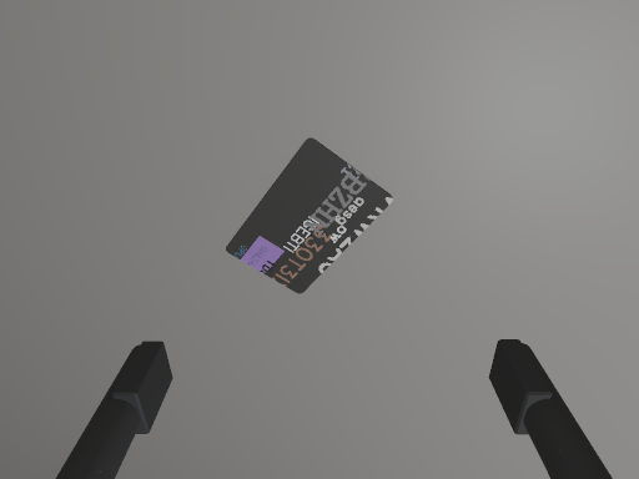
Along the viewing direction, how far away is the card at (308,217)? (Unit: mm)
Answer: About 218 mm from the camera.
The spot at pixel (26,225) — depth? (Unit: mm)
Answer: The spot at pixel (26,225) sits about 237 mm away.
So which is further, the spot at pixel (316,112) or the spot at pixel (117,475)?
Answer: That's the spot at pixel (117,475).
What's the depth to the spot at pixel (53,265)? (Unit: mm)
Answer: Depth: 253 mm.
Estimate depth: the spot at pixel (38,361). (Unit: mm)
Answer: Close to 310 mm.
